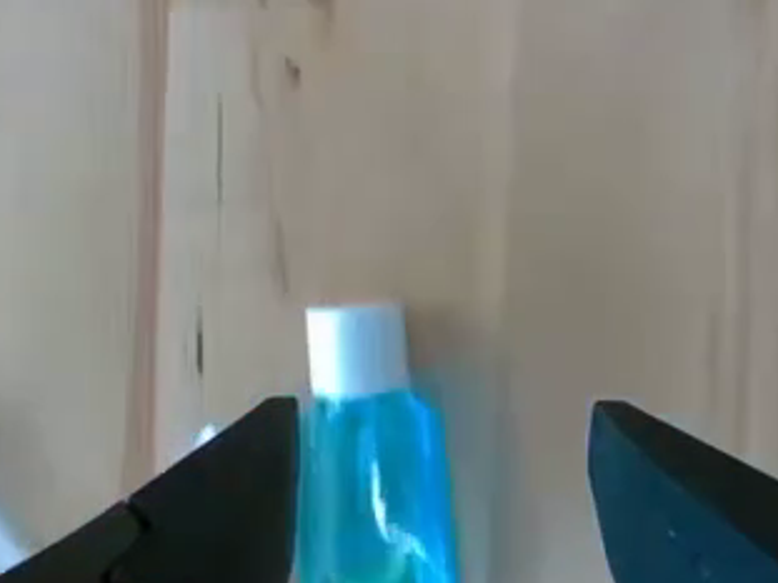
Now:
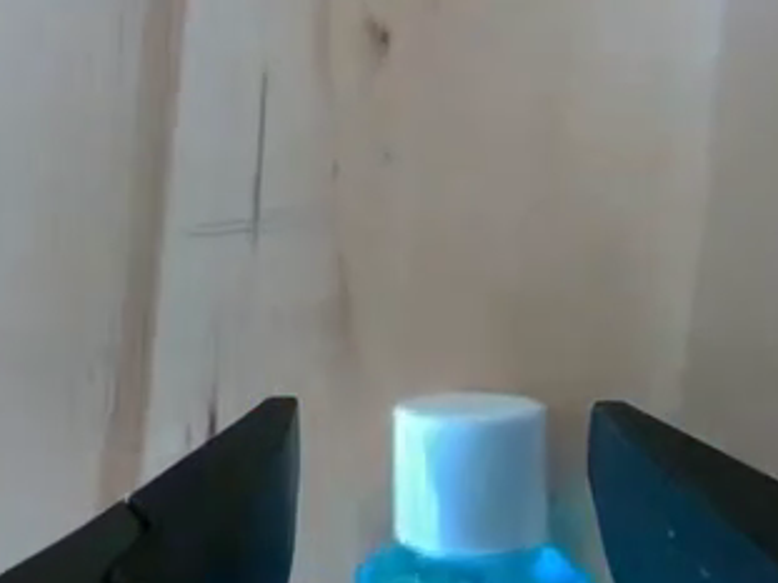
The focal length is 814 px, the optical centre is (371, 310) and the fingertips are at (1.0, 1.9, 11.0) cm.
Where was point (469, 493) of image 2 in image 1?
[354, 358]
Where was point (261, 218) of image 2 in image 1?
[223, 200]
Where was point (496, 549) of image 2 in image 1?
[373, 391]
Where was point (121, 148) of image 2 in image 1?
[130, 158]
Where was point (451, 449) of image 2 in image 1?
[342, 330]
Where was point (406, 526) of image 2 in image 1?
[318, 381]
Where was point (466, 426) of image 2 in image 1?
[351, 315]
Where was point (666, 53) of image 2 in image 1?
[479, 75]
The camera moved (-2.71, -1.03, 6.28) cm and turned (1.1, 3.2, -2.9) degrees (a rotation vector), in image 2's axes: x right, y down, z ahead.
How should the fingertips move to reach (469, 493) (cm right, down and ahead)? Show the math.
Same point in image 1: (354, 358)
Lens distortion: small
Corrected for the turn = (354, 358) rotated by (-1.1, -3.2, 2.9) degrees = (306, 372)
Parallax in x = 306 - 469 = -163 px
Pixels from centre = 306 - 371 = -65 px
Depth = (focal length * move right - pixels from centre * move ahead) / parallax = (814 * (-2.71) - (-65) * 6.28) / (-163) = (-2205.94 - (-408.2)) / (-163) = -1797.74 / (-163) = 11.0 cm
Right of the camera = (x - centre x) * depth / focal length = (469 - 371) * 11.0 / 814 = 1.3 cm
Down from the camera = (y - centre y) * depth / focal length = (493 - 310) * 11.0 / 814 = 2.5 cm
Offset = (right, down, depth) - fingertips = (1.3, 2.5, 11.0) - (1.0, 1.9, 11.0) = (0.3, 0.6, 0.0) cm
Between the fingers? yes
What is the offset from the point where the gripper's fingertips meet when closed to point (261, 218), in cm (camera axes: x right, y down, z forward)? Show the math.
Same point in image 1: (223, 200)
Lens distortion: small
Corrected for the turn = (223, 200) rotated by (-1.1, -3.2, 2.9) degrees = (181, 206)
Parallax in x = 181 - 261 = -80 px
Pixels from centre = 181 - 371 = -190 px
Depth = (focal length * move right - pixels from centre * move ahead) / parallax = (814 * (-2.71) - (-190) * 6.28) / (-80) = (-2205.94 - (-1193.2)) / (-80) = -1012.74 / (-80) = 12.7 cm
Right of the camera = (x - centre x) * depth / focal length = (261 - 371) * 12.7 / 814 = -1.7 cm
Down from the camera = (y - centre y) * depth / focal length = (218 - 310) * 12.7 / 814 = -1.4 cm
Offset = (right, down, depth) - fingertips = (-1.7, -1.4, 12.7) - (1.0, 1.9, 11.0) = (-2.7, -3.3, 1.7) cm
Between the fingers? no
